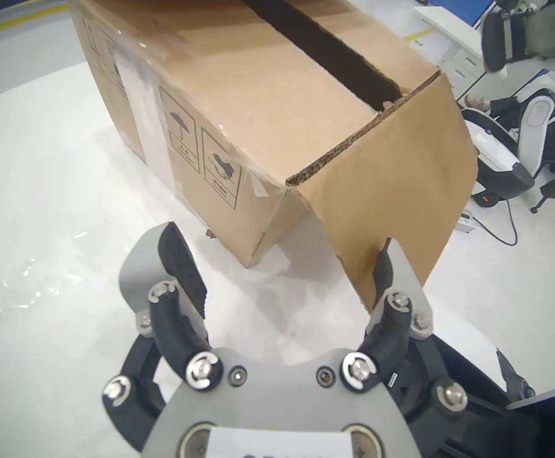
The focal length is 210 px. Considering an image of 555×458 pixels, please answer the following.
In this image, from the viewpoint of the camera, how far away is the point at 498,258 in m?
1.290

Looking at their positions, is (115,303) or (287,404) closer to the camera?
(287,404)

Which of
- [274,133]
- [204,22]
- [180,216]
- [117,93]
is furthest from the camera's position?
[180,216]

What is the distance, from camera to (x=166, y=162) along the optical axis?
18.6cm

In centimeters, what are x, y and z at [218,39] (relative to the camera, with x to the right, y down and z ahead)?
(-4.0, -12.6, 13.3)

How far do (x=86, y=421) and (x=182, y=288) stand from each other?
0.639 ft

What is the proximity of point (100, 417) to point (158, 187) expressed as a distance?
227 millimetres

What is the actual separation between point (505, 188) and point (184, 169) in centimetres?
196.3

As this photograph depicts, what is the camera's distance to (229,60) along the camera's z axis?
127mm

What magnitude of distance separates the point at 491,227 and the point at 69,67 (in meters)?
2.187

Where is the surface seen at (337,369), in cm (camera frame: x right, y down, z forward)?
(1.8, 4.3, 6.2)

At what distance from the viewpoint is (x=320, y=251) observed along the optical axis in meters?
0.272

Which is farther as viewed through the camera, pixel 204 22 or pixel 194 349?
pixel 204 22

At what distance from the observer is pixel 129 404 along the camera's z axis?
0.061 meters

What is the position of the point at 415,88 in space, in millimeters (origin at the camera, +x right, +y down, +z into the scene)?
(133, -137, 190)

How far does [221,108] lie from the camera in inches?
4.33

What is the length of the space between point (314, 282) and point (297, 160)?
180mm

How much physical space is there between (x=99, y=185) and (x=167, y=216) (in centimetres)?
8.5

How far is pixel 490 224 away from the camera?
1404mm

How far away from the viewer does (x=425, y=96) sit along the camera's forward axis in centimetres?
18.8

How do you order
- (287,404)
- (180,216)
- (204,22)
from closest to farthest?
(287,404)
(204,22)
(180,216)

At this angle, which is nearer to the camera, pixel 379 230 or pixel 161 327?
pixel 161 327

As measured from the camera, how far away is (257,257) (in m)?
0.218
